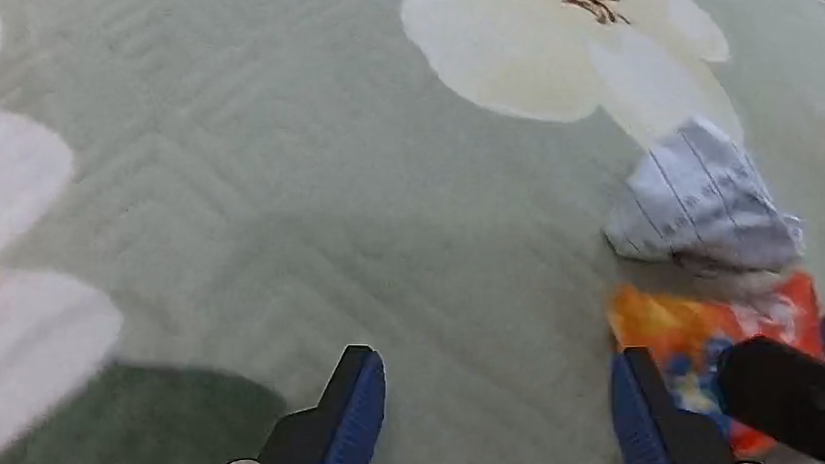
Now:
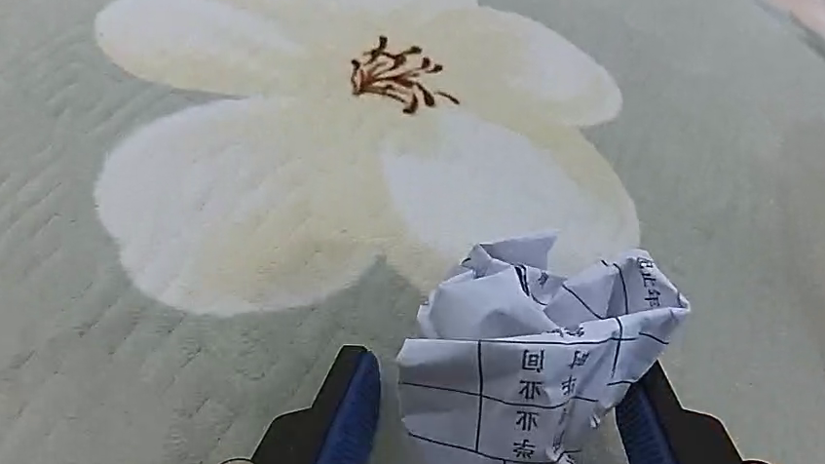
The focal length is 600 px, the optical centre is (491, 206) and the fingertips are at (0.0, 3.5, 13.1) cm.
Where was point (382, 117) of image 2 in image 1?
[585, 20]
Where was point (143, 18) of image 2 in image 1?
out of view
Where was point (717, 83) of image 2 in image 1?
[787, 54]
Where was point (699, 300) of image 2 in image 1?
[781, 191]
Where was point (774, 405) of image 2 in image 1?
out of view
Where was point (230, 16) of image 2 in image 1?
out of view
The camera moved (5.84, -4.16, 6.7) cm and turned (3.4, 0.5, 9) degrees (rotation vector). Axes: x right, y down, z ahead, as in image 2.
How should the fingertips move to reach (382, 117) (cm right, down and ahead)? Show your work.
In image 1: (585, 20)
Lens distortion: small
With the camera's turn undone = (585, 20) rotated by (-3.4, -0.5, -9) degrees = (551, 47)
Parallax in x = 551 - 382 = 169 px
Pixels from centre = 551 - 491 = 60 px
Depth = (focal length * move right - pixels from centre * move ahead) / parallax = (600 * 5.84 - 60 * 6.7) / 169 = (3504 - 402) / 169 = 3102 / 169 = 18.4 cm
Right of the camera = (x - centre x) * depth / focal length = (382 - 491) * 18.4 / 600 = -3.3 cm
Down from the camera = (y - centre y) * depth / focal length = (117 - 206) * 18.4 / 600 = -2.7 cm
Offset = (right, down, depth) - fingertips = (-3.3, -2.7, 18.4) - (0.0, 3.5, 13.1) = (-3.3, -6.2, 5.3) cm
Would closing now pinch that exact spot? no
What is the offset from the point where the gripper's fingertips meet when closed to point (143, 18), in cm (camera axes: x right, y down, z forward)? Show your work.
In image 1: out of view, so can't triangulate
Estimated depth: about 17.4 cm
Right of the camera: about -12.0 cm
Down from the camera: about -6.5 cm
Offset = (right, down, depth) - fingertips = (-12.0, -6.5, 17.4) - (0.0, 3.5, 13.1) = (-12.0, -10.0, 4.3) cm
Would closing now pinch that exact spot? no
